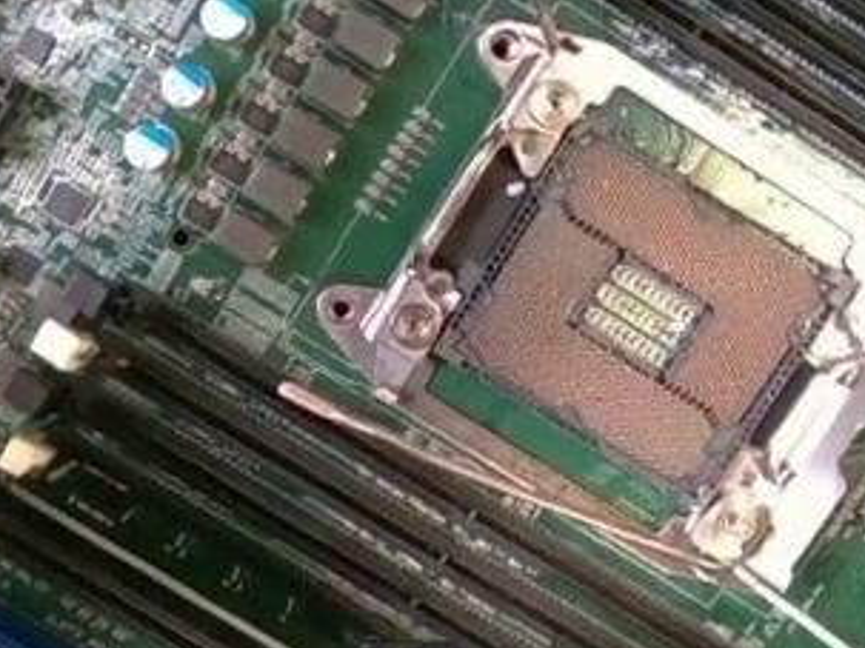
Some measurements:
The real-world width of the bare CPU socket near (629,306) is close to 5.9 cm.
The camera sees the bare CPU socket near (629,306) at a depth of 20.7 cm.
